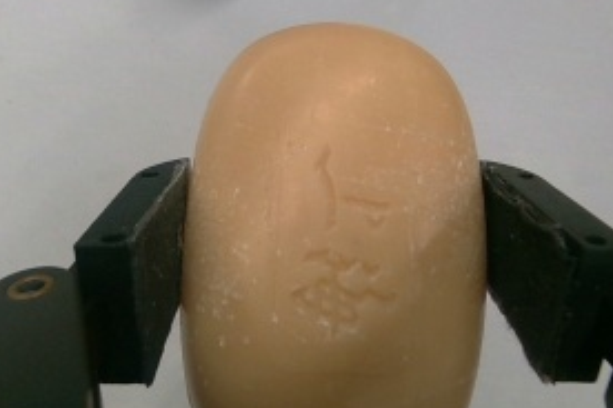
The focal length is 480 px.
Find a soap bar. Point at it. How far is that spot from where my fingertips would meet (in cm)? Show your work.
Where the fingertips would meet: at (323, 185), depth: about 10.8 cm
Soap bar: at (332, 298), depth: about 7.6 cm
Ahead = object depth - fingertip depth = 7.6 - 10.8 = -3.2 cm
Right of the fingertips: about 0.0 cm
Down from the fingertips: about 1.9 cm
Straight-line distance = sqrt(ahead^2 + right^2 + down^2) = sqrt((-3.2)^2 + 0.0^2 + 1.9^2) = 3.7 cm
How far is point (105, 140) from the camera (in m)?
0.20
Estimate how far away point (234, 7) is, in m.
0.22
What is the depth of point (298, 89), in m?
0.08
